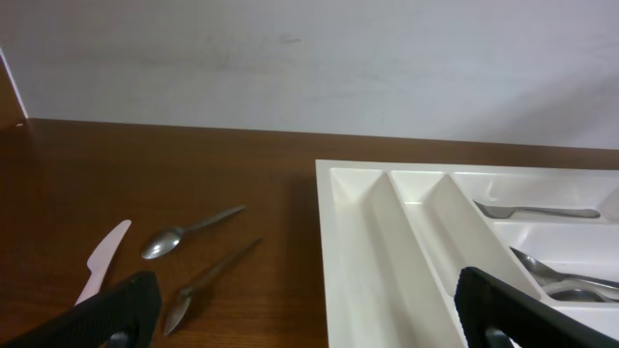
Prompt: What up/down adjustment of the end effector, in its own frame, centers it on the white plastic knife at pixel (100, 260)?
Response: 0.14m down.

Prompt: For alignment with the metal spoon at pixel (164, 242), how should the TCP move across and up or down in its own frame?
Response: 0.15m left, 0.13m down.

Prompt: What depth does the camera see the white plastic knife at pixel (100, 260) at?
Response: 0.31m.

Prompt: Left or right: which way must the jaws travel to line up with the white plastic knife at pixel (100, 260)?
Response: Left.

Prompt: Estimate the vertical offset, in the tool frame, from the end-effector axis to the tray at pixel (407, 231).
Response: 0.12m down.

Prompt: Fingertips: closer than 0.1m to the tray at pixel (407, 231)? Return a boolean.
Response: False

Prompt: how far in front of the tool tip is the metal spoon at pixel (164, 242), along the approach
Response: 0.19m.

